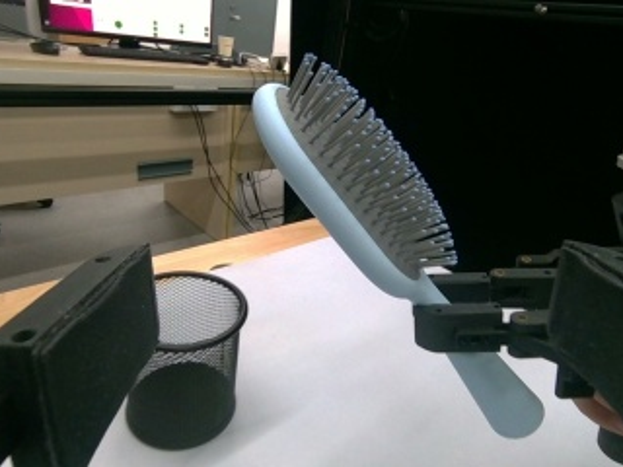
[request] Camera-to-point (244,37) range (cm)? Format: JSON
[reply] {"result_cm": 500.9}
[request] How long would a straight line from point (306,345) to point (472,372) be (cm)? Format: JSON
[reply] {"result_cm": 23.2}
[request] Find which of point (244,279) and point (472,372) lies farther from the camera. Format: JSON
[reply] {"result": "point (244,279)"}
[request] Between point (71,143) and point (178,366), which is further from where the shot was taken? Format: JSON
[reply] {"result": "point (71,143)"}
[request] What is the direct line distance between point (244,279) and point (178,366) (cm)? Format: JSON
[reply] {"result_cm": 24.9}
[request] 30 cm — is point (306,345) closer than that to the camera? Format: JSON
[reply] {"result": false}
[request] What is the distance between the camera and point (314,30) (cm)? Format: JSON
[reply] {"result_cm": 137.2}
